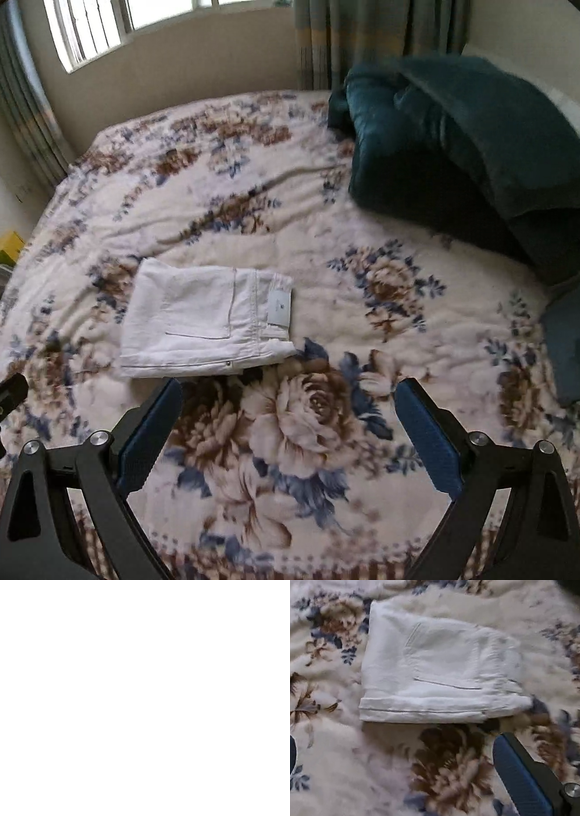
Input: I want to know how far pixel 480,625 is from the camera.
1: 6.4 cm
2: 55.4 cm
3: 13.2 cm
4: 27.0 cm
Output: 2
Input: Say the depth of pixel 475,652.
1: 23.3 cm
2: 34.0 cm
3: 49.6 cm
4: 15.9 cm
Output: 3
Input: State how much farther from the camera pixel 534,651 is than pixel 502,691.
1: 7.2 cm
2: 15.6 cm
Output: 1
Input: Work out how far pixel 502,691 is from pixel 477,759.
1: 12.8 cm
2: 8.9 cm
3: 6.1 cm
4: 4.2 cm
Output: 1
Input: Depth reading at pixel 477,759?
1: 23.6 cm
2: 45.7 cm
Output: 2
